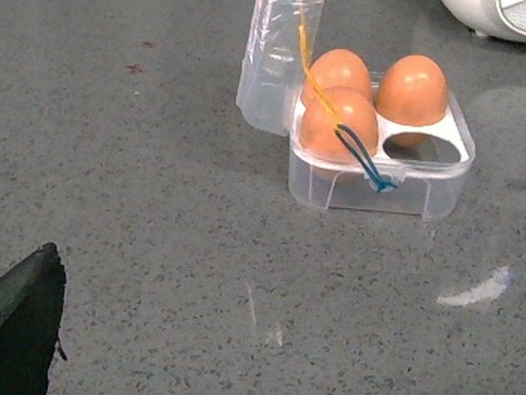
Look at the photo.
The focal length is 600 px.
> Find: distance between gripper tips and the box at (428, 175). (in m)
Roughly 0.216 m.
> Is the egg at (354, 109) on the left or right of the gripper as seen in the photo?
Right.
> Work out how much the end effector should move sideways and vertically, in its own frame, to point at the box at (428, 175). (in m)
Right: 0.080 m, down: 0.097 m.
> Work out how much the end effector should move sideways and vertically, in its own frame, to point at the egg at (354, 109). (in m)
Right: 0.044 m, down: 0.071 m.
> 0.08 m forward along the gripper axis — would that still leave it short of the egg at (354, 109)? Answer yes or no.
Yes.
